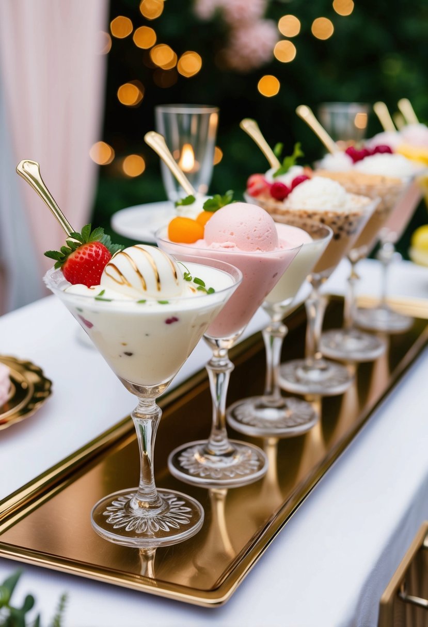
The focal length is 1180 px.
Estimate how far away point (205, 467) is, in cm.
79.3
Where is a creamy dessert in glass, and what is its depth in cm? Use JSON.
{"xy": [147, 362], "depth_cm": 68.3}
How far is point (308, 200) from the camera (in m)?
0.897
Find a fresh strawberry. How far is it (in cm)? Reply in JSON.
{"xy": [84, 256], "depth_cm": 67.2}
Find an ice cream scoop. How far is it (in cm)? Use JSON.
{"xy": [143, 273], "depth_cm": 65.0}
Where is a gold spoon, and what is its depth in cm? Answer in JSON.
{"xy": [43, 191], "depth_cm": 71.0}
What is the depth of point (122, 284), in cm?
65.6
